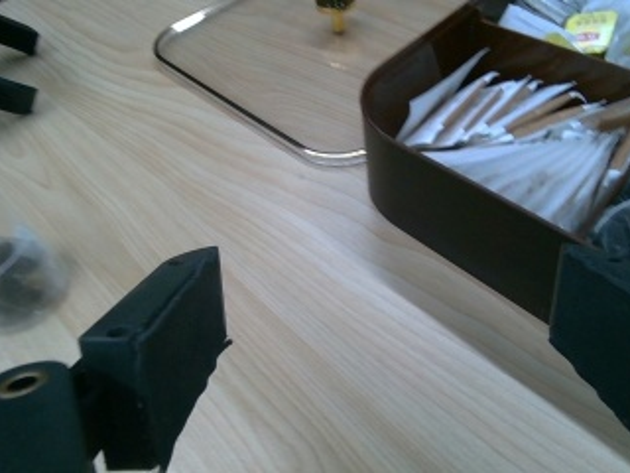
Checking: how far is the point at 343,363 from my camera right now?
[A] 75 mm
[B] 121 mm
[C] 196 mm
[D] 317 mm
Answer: C
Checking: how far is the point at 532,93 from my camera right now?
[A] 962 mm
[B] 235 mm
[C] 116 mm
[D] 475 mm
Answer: B
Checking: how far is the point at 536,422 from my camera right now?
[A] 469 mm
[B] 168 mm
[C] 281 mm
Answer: B
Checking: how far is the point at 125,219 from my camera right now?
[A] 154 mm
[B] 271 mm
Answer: B
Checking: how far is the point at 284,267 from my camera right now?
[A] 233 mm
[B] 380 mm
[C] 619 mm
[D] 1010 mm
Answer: A
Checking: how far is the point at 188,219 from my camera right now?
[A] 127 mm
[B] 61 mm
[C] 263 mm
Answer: C
